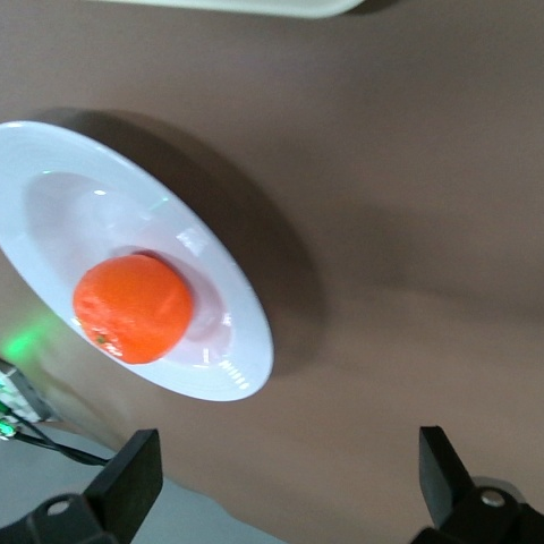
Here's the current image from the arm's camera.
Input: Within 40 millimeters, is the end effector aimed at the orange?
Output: No.
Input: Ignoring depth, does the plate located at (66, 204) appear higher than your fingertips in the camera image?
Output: Yes.
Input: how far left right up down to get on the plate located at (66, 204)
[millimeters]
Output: 149 left, 90 up
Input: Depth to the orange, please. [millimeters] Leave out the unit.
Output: 258
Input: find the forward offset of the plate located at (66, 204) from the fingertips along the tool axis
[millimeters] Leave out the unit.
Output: 126
